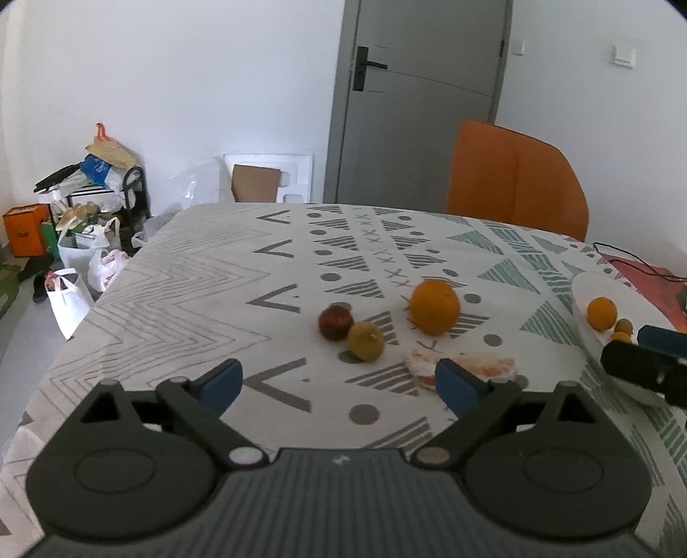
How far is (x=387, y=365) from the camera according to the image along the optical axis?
218 millimetres

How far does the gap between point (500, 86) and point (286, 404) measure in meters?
1.873

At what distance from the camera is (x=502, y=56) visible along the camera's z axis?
1.229 m

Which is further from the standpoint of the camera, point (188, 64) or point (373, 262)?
point (188, 64)

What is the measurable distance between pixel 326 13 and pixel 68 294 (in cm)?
167.4

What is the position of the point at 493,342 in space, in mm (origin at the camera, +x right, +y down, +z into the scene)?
(131, 47, 247)

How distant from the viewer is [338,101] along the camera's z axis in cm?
137.2

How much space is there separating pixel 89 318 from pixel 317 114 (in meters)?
1.488

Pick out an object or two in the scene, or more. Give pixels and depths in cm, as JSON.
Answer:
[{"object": "patterned tablecloth", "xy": [180, 275], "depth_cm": 27.7}, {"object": "dark red fruit", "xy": [335, 322], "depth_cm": 22.5}, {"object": "yellow-brown fruit", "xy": [365, 341], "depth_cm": 21.4}, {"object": "orange", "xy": [435, 306], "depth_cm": 23.6}]

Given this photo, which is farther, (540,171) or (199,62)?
(199,62)

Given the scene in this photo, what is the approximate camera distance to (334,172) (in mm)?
1585

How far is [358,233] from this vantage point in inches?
14.95

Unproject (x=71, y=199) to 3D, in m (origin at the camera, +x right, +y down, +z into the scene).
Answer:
(-1.505, -0.492, 1.264)

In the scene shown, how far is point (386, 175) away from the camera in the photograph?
1.610 m

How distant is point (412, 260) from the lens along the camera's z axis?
0.335 m

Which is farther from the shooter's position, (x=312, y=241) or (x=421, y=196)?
(x=421, y=196)

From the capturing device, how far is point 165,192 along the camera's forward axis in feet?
4.906

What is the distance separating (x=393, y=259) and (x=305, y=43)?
1429mm
